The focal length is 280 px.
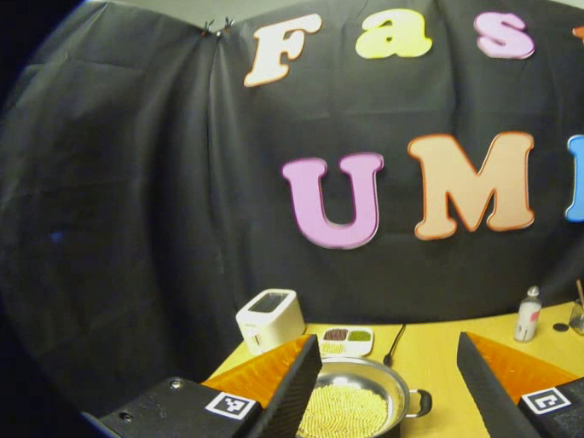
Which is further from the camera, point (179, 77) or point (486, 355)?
point (179, 77)

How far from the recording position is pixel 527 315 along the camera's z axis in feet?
1.453

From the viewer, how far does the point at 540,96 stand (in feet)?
1.386

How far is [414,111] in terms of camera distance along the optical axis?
61.0 centimetres

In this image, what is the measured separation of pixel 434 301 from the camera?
2.279 ft

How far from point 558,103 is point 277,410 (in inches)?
34.58

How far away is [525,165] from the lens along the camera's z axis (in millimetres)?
488

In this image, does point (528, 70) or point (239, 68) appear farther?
point (239, 68)

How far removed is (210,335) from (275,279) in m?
0.344

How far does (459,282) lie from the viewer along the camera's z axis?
647 millimetres

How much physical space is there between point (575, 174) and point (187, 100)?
4.130ft

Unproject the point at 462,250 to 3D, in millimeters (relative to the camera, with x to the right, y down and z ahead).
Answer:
(451, 100, 622)

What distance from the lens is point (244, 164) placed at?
2.883ft

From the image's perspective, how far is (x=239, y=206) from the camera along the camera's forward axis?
91.0 cm

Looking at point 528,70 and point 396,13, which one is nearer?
point 528,70

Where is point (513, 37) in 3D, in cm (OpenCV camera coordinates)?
(56.0, -61.9, 41.2)

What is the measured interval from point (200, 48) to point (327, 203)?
896mm

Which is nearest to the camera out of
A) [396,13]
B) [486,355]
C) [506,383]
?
[506,383]

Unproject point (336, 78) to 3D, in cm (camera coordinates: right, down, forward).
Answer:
(9.7, -46.5, 69.7)

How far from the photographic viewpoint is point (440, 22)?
0.514 m

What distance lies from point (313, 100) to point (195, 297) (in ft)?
2.578

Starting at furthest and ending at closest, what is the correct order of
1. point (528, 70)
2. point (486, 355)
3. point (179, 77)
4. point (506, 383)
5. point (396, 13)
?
point (179, 77)
point (396, 13)
point (528, 70)
point (486, 355)
point (506, 383)

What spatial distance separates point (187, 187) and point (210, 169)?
123 mm
